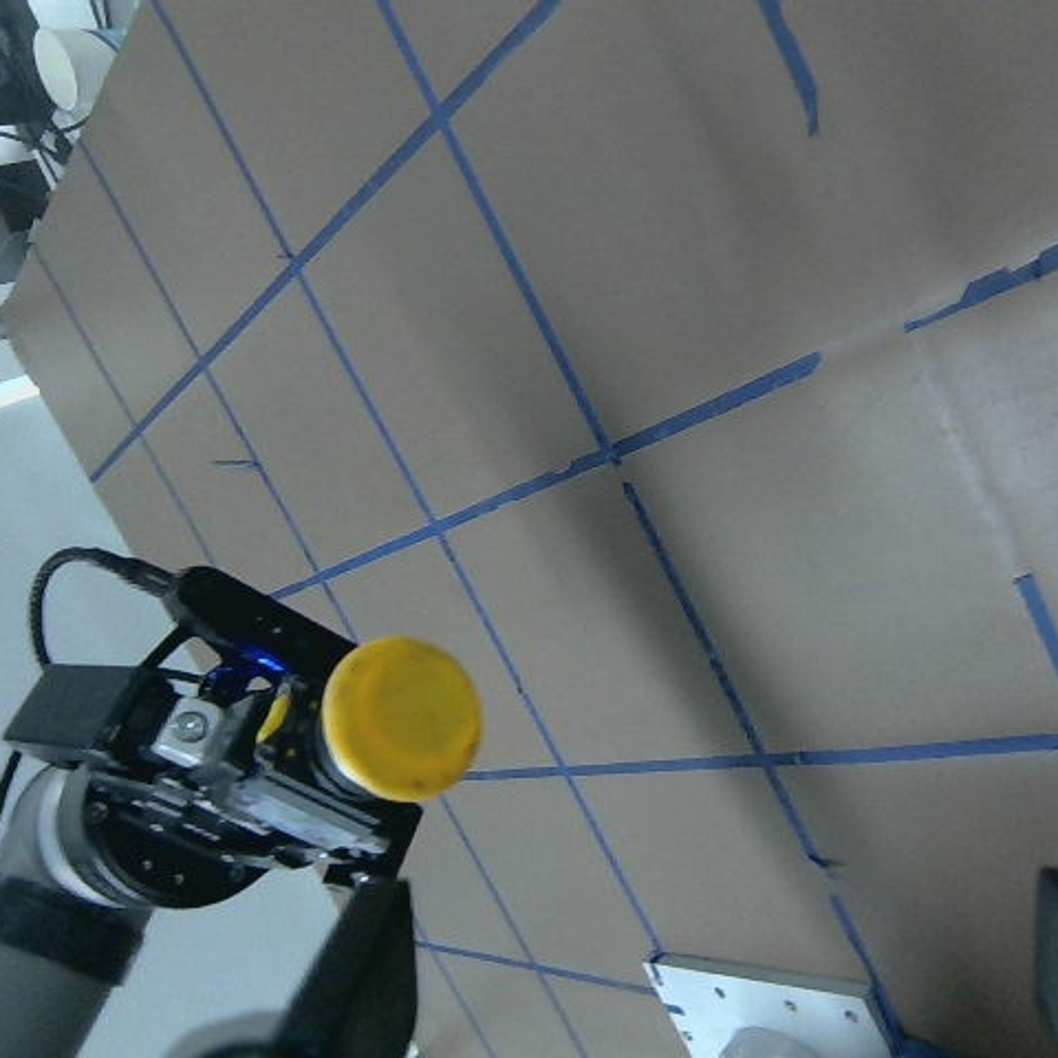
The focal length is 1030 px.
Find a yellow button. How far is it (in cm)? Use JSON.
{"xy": [402, 710], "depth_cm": 34.4}
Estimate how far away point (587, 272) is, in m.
0.627
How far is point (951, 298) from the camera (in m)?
0.485
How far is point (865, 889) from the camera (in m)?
0.699
